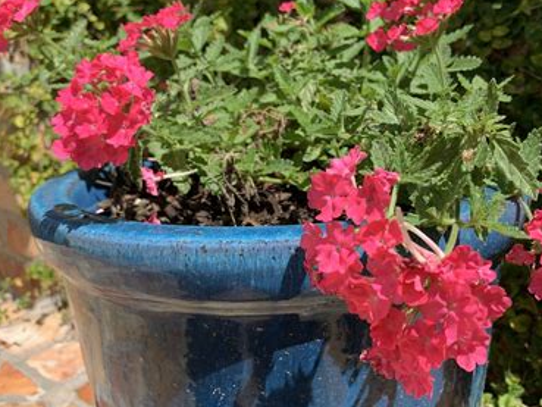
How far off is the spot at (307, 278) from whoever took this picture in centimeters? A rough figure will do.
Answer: 86 cm
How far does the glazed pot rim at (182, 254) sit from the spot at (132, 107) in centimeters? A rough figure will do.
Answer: 13 cm
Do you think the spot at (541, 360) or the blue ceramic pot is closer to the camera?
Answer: the blue ceramic pot
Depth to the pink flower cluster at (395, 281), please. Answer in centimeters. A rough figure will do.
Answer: 79 cm
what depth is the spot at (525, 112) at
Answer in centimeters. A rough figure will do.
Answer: 119 cm
